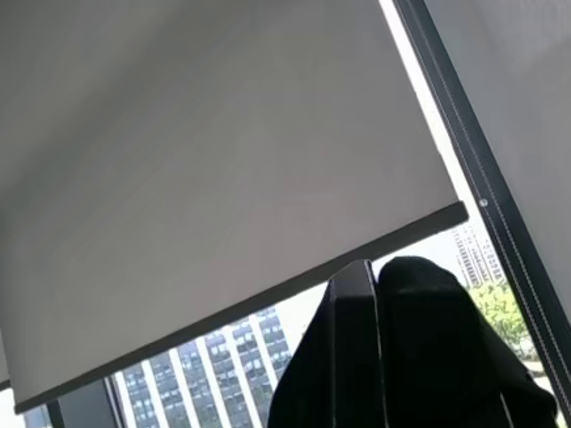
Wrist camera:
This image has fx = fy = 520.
what is distance of the point at (206, 267) to the camera
a: 38.2 cm
b: 82.3 cm
Answer:
b
Ranking the point at (331, 71) and the point at (180, 16) by distance from the camera, which comes out farther?
a: the point at (180, 16)
b: the point at (331, 71)
Answer:
a
How far is it from the point at (180, 16) over to the point at (206, 267)?
a: 82.2 cm
b: 40.3 cm
Answer:
b
Estimate the real-world distance between the point at (301, 266) and the point at (331, 88).
a: 24.3 cm
b: 57.6 cm
c: 15.8 cm
d: 37.4 cm
Answer:
a
From the camera, how far is the point at (331, 88)?
a: 69.2 cm
b: 41.7 cm
c: 25.1 cm
Answer:
a
The point at (273, 11) is how far from the camera?
a: 36.2 cm
b: 75.0 cm
c: 155.6 cm
d: 322.5 cm
Answer:
b
Find the distance between the point at (369, 135) and the camera.
a: 111.3 cm
b: 65.8 cm
Answer:
b
